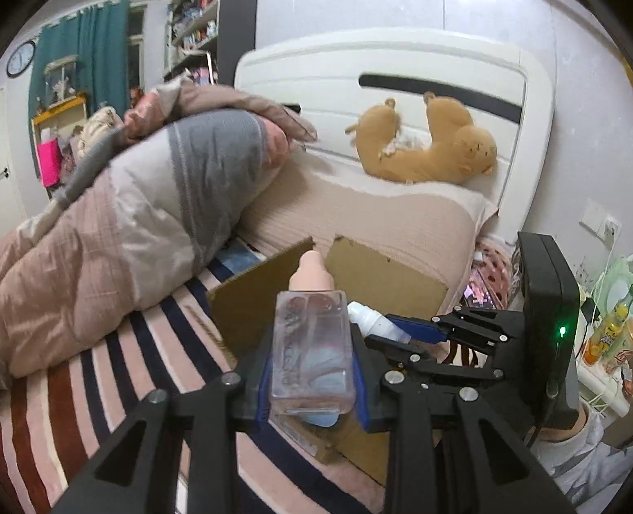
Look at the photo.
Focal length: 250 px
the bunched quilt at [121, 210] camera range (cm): 32
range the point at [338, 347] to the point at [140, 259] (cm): 39
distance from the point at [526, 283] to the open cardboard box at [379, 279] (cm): 17
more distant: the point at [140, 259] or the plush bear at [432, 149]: plush bear at [432, 149]
